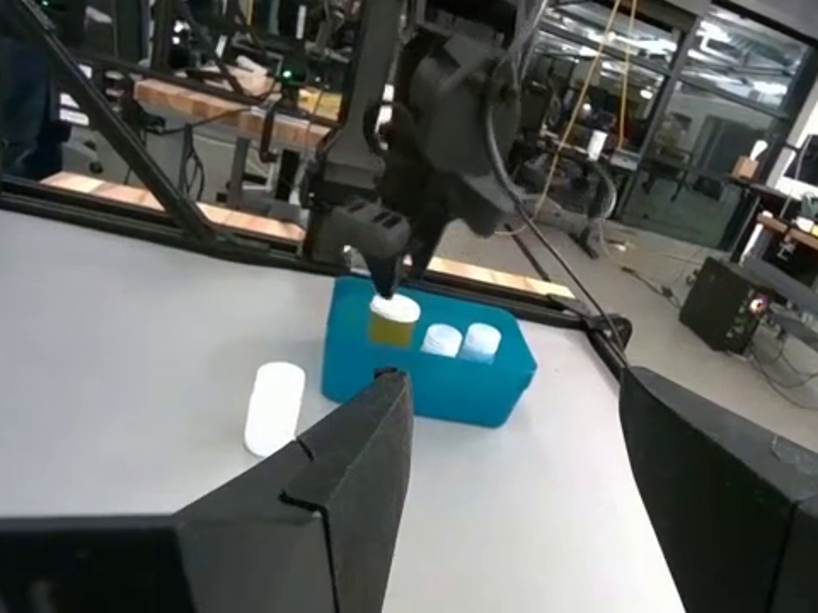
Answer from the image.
After a 220 millimetres push forward along its pointing axis, is the end effector still shy of the white cap at (443,338)?
Answer: yep
Compute the depth of the blue bin at (467,392) in camera coordinates. A rough figure will do.
Answer: approximately 502 millimetres
From the wrist camera, does the white cap at (443,338) show up left or right of the gripper?
Answer: left
You're trying to reach the blue bin at (467,392). Move left or right?
Answer: left
